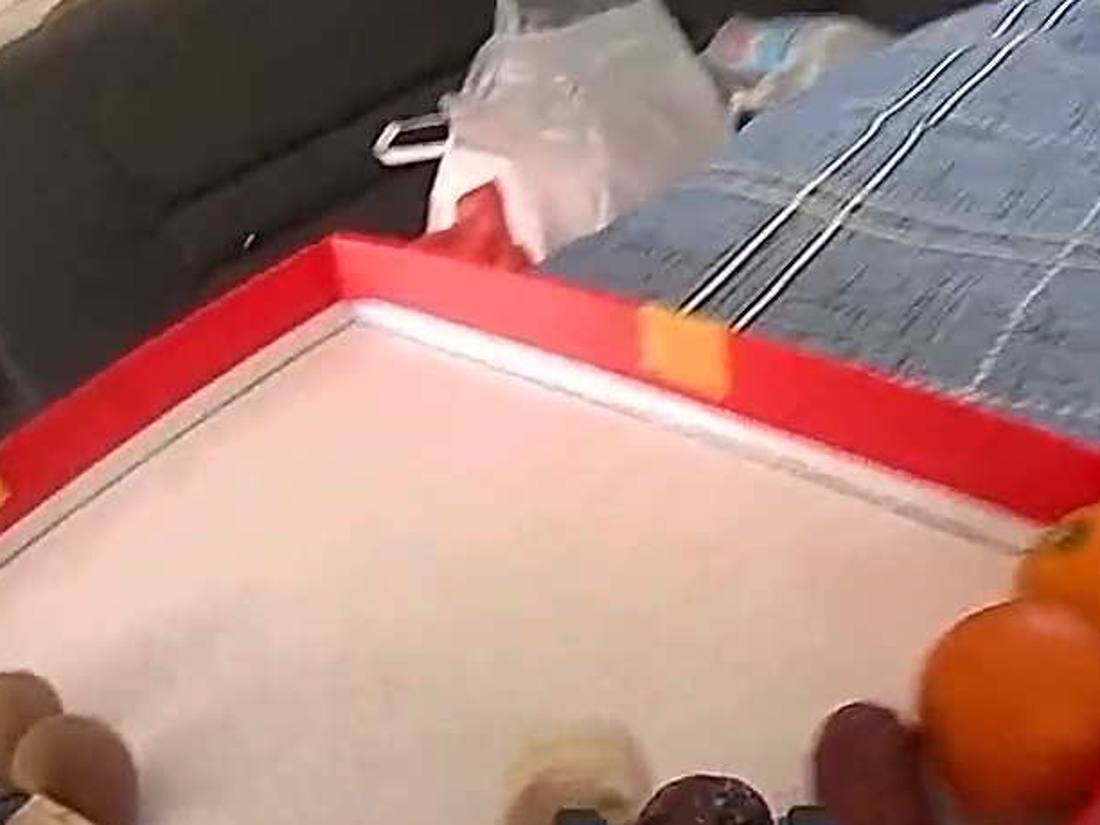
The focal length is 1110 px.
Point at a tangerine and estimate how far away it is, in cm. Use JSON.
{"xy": [1020, 700], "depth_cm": 14.6}
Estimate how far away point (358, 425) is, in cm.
26.9
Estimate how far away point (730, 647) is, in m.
0.196
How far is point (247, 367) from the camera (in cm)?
29.5
